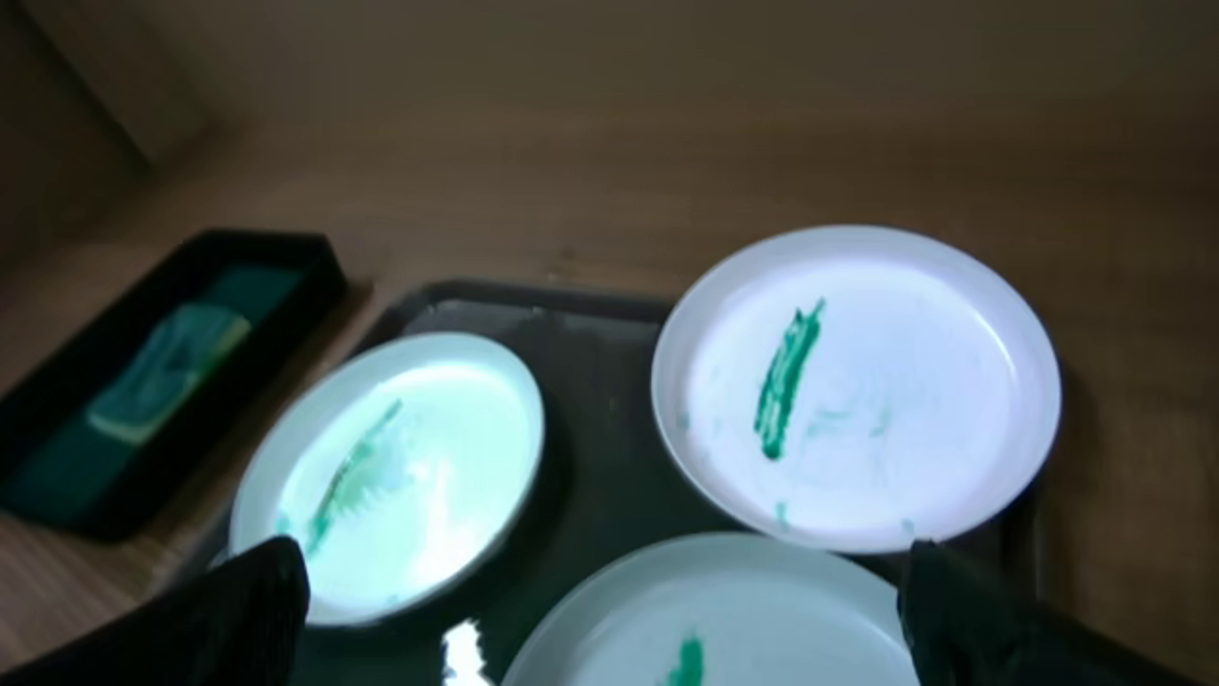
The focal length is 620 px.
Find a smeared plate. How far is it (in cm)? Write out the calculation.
Pixel: (861, 439)
Edge pixels: (652, 389), (1059, 389)
Size in the image = 1059 - 652 = 407 px
Real size ≈ 18.2 cm
Distance from the camera = focal length · real size / size in the image = 620 · 18.2 / 407 = 27.7 cm
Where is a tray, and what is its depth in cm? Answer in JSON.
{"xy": [581, 334], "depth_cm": 40.5}
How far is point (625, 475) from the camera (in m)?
0.324
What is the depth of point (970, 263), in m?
0.314
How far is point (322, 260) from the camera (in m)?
0.479
